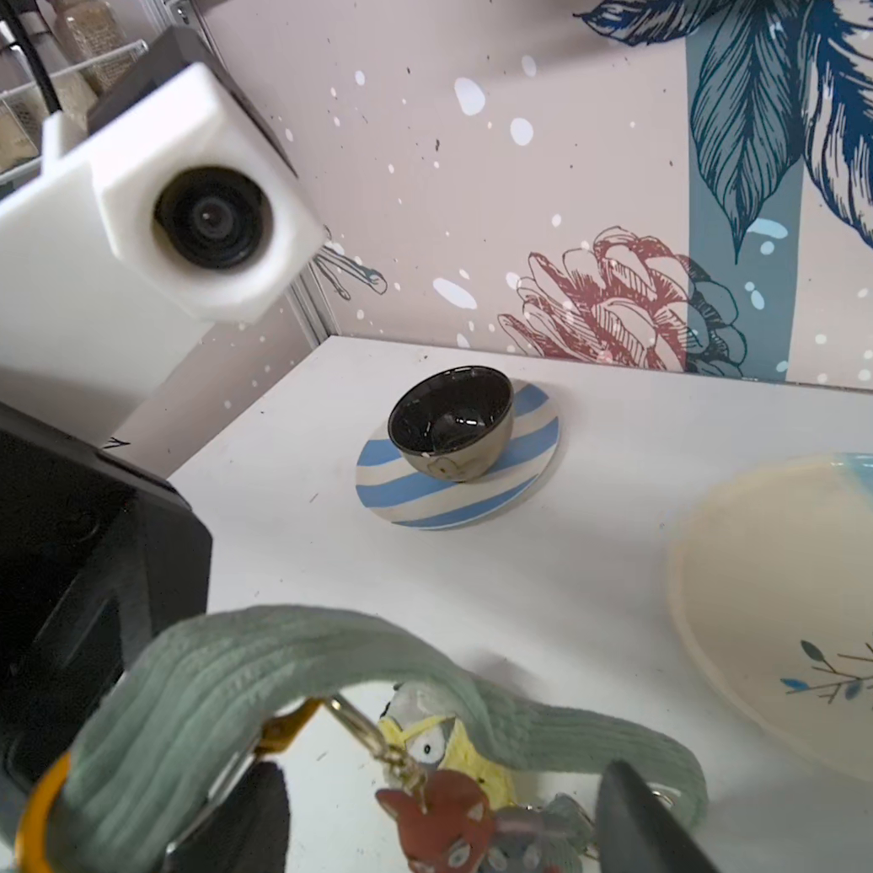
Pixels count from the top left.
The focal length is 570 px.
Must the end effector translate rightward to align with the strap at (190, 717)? no
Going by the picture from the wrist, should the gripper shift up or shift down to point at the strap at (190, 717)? up
